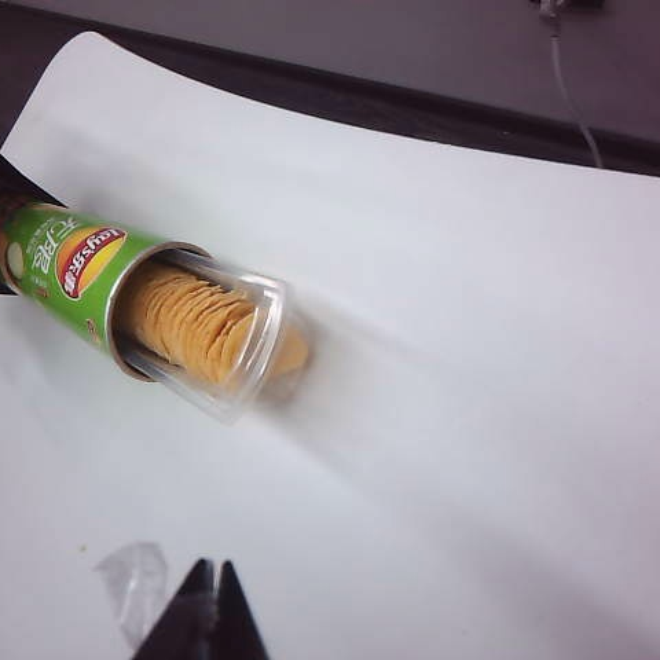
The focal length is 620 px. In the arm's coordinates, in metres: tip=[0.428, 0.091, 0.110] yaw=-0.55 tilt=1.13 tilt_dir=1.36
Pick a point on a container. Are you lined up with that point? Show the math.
Container: at (224, 345)
Where the gripper would land if it went straight down: (512, 620)
Error right in the picture: about -0.086 m
Error up in the picture: about 0.101 m
Picture right, in the arm's axes = (cos(yaw), sin(yaw)) = (cos(-0.55), sin(-0.55)) = (0.853, -0.523)
Picture up, in the arm's axes = (-sin(yaw), cos(yaw)) = (0.523, 0.853)
Move = error right * picture right + error up * picture up = -0.086 * (0.853, -0.523) + 0.101 * (0.523, 0.853) = (-0.021, 0.131) m
Goal = tip + move = (0.428, 0.091) + (-0.021, 0.131) = (0.407, 0.222) m
Length of the move = sqrt((-0.021)^2 + 0.131^2) = 0.133 m
Lined up (within 0.02 m)? 0.133 >= 0.02, so no
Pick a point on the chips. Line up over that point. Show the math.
Chips: at (197, 323)
Where the gripper would land if it went straight down: (512, 620)
Error right in the picture: about -0.099 m
Error up in the picture: about 0.113 m
Picture right, in the arm's axes = (cos(yaw), sin(yaw)) = (cos(-0.55), sin(-0.55)) = (0.853, -0.523)
Picture up, in the arm's axes = (-sin(yaw), cos(yaw)) = (0.523, 0.853)
Move = error right * picture right + error up * picture up = -0.099 * (0.853, -0.523) + 0.113 * (0.523, 0.853) = (-0.025, 0.148) m
Goal = tip + move = (0.428, 0.091) + (-0.025, 0.148) = (0.403, 0.239) m
Length of the move = sqrt((-0.025)^2 + 0.148^2) = 0.150 m
Lined up before moving (within 0.02 m)? 0.150 >= 0.02, so no
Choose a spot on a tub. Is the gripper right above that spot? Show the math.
Tub: at (65, 268)
Where the gripper would land if it went straight down: (512, 620)
Error right in the picture: about -0.174 m
Error up in the picture: about 0.156 m
Picture right, in the arm's axes = (cos(yaw), sin(yaw)) = (cos(-0.55), sin(-0.55)) = (0.853, -0.523)
Picture up, in the arm's axes = (-sin(yaw), cos(yaw)) = (0.523, 0.853)
Move = error right * picture right + error up * picture up = -0.174 * (0.853, -0.523) + 0.156 * (0.523, 0.853) = (-0.067, 0.224) m
Goal = tip + move = (0.428, 0.091) + (-0.067, 0.224) = (0.361, 0.315) m
Length of the move = sqrt((-0.067)^2 + 0.224^2) = 0.234 m
Lined up (within 0.02 m)? 0.234 >= 0.02, so no
